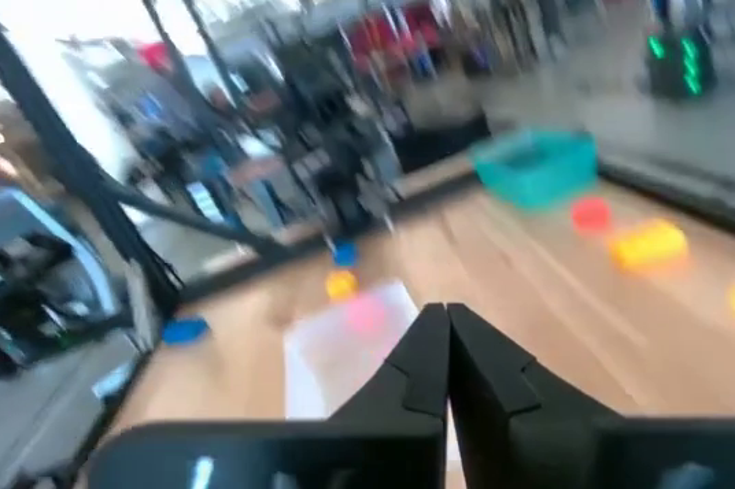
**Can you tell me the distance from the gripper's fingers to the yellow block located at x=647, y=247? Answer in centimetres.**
~41.3 cm

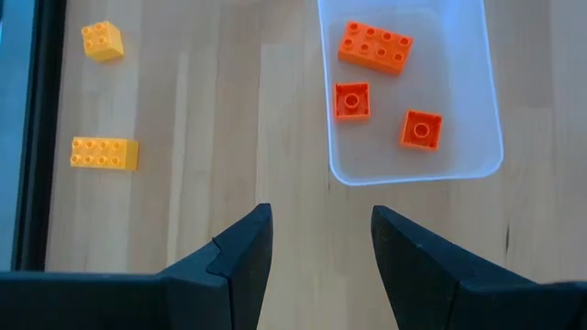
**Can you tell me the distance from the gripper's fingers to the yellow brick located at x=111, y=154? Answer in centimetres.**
~28.9 cm

